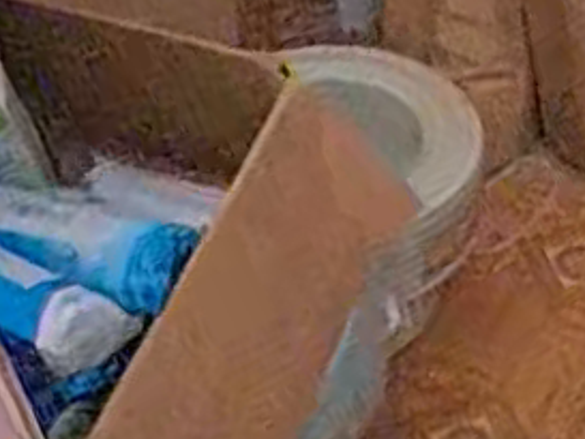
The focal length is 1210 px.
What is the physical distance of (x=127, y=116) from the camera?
1.352 m

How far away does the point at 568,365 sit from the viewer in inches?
69.96

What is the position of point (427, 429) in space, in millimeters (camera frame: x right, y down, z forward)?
(197, 306, 1778)

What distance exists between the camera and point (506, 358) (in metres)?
1.803

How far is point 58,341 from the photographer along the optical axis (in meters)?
1.049

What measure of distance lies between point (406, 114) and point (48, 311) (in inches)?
35.21

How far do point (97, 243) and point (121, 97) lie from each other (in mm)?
275

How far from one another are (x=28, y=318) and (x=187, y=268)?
0.431ft

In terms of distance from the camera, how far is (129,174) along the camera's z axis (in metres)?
1.380

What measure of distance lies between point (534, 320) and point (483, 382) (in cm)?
12.8

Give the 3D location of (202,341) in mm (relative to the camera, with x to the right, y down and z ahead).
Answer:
(-78, 109, 1132)

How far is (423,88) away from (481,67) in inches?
14.14

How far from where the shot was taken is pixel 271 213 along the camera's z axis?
1214mm

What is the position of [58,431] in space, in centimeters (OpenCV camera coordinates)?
(-19.0, 17.5, 107.2)

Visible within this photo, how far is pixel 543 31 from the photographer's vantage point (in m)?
2.078

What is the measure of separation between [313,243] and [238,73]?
20.4 centimetres

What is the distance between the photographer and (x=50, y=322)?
1.040 m

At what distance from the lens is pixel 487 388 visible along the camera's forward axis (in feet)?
5.855
